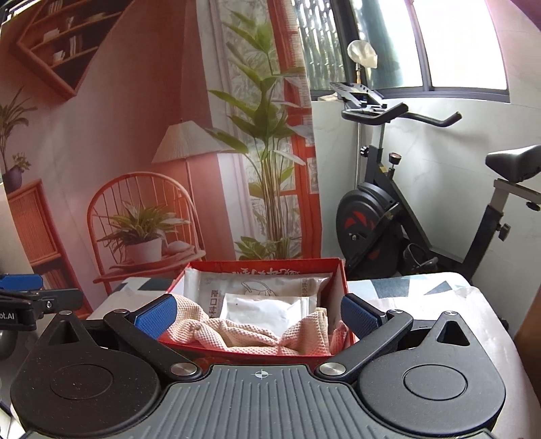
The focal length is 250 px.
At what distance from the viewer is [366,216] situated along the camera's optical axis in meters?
1.142

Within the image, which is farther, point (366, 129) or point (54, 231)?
point (366, 129)

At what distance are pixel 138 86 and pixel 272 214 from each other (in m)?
0.705

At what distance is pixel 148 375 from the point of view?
52mm

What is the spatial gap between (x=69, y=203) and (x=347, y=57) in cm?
176.5

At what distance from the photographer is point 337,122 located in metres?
1.296

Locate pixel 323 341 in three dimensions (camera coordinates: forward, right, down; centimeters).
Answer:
(28.5, 7.7, 12.9)

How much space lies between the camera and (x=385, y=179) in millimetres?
984

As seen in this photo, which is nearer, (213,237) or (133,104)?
(133,104)

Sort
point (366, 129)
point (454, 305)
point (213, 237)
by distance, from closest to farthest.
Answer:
point (454, 305)
point (213, 237)
point (366, 129)

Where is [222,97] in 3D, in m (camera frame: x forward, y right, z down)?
(0.788, -0.132, -0.487)

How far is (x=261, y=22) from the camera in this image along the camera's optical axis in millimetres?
715

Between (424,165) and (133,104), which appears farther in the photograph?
(424,165)

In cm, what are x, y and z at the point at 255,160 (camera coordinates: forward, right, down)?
(90.9, -1.8, -28.2)

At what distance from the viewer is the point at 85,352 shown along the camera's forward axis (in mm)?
55

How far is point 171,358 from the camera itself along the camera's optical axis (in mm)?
63

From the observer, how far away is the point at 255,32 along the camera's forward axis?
28.60 inches

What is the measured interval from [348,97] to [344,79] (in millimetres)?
762

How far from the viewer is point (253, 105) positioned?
32.82 inches

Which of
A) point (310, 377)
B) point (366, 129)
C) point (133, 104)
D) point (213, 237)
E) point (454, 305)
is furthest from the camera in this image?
point (366, 129)

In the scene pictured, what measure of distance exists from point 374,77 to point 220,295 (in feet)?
5.293

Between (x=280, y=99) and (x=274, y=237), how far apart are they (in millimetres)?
556

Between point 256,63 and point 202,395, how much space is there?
3.252 feet
